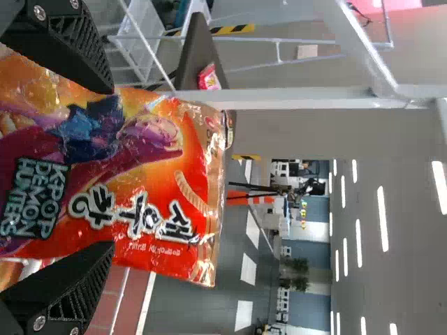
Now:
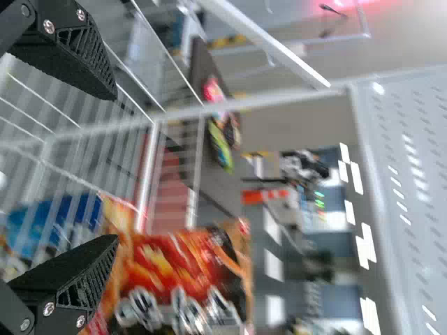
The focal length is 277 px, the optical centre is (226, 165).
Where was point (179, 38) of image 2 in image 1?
[182, 19]
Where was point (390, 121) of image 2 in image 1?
out of view
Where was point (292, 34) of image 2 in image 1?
[306, 32]
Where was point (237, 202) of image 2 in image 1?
hidden
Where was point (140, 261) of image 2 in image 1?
out of view
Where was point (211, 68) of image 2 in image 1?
[211, 53]
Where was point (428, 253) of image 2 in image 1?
out of view
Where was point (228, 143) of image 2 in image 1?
hidden
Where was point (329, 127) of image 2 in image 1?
[329, 138]
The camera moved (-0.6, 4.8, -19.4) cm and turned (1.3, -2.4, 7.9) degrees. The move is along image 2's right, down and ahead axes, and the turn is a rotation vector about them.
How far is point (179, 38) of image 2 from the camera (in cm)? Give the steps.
Match in image 1: (182, 19)
Lens distortion: small
With the camera's turn undone = (182, 19) rotated by (-1.3, 2.4, -7.9) degrees = (175, 34)
Shift in x = 175 - 179 = -4 px, too small to triangulate
Estimated depth ~ 245.8 cm
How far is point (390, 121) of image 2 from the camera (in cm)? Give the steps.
Match in image 1: out of view, so can't triangulate
Estimated depth ~ 37.1 cm
